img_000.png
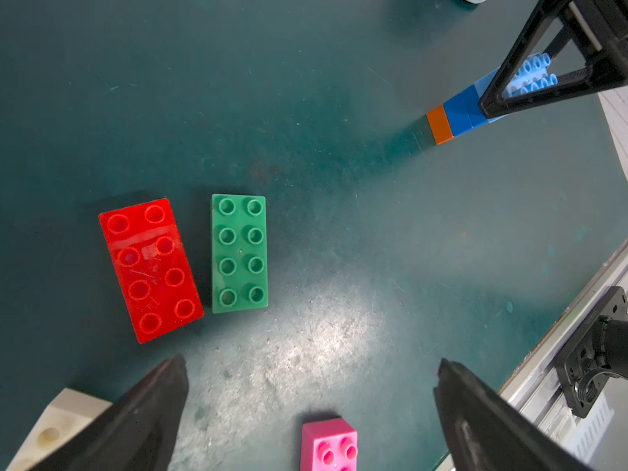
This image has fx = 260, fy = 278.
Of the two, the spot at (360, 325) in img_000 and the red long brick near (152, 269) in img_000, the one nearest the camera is the red long brick near (152, 269) in img_000.
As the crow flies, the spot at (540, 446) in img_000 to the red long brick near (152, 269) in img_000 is 15.7 cm.
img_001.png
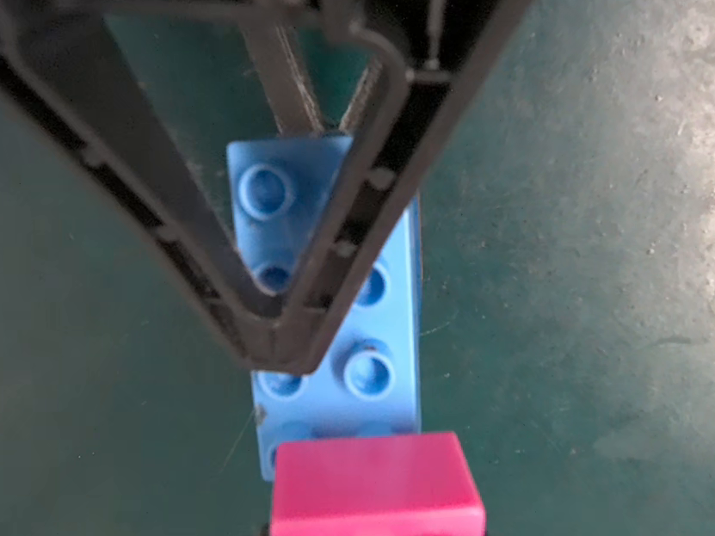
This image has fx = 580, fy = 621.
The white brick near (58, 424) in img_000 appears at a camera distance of 11.4 cm.
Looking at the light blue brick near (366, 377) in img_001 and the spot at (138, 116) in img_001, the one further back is the light blue brick near (366, 377) in img_001.
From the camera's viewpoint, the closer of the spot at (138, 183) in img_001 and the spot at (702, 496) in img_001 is the spot at (138, 183) in img_001.
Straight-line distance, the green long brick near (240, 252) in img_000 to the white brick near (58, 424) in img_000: 10.2 cm.
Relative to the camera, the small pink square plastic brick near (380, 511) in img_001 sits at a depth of 8.3 cm.
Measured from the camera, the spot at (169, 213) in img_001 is 8.0 cm away.
